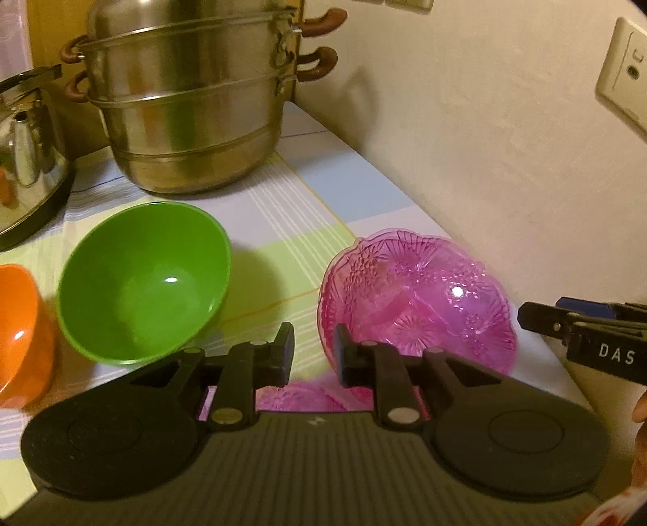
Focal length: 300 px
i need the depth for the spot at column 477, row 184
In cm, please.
31.5 cm
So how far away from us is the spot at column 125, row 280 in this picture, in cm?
24.4 cm
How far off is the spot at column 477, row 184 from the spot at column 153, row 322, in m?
0.376 m
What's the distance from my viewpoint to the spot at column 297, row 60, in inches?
14.3 in
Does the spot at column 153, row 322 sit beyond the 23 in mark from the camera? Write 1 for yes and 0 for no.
0
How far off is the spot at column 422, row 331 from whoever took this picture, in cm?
27.1 cm
